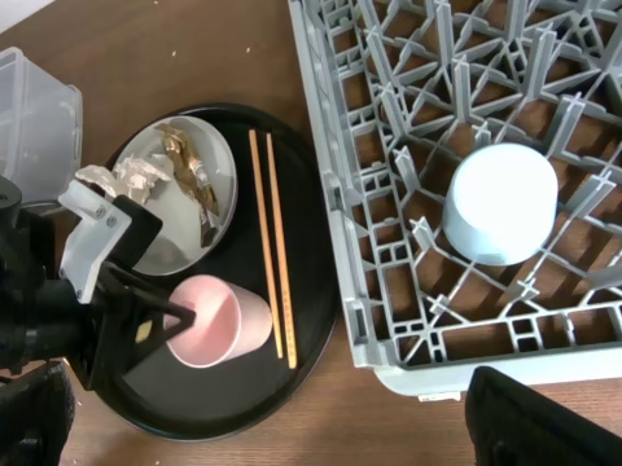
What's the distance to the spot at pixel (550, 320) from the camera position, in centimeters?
Looks like 32.8 centimeters.
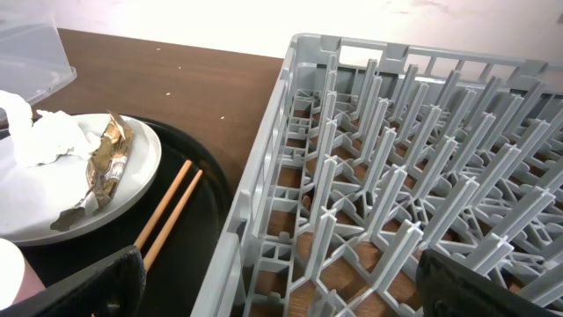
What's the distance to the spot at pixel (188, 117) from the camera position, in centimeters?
Looks like 42.9 centimeters.
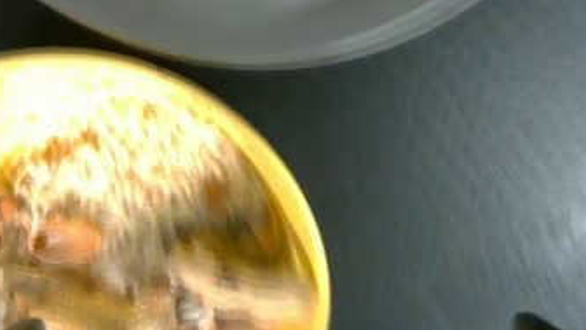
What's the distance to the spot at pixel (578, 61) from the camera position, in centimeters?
Looks like 17.8 centimeters.
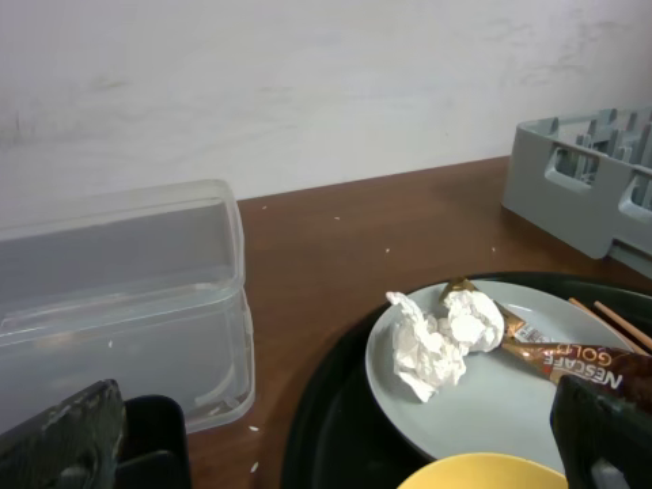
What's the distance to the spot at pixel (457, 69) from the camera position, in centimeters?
Looks like 64.6 centimeters.
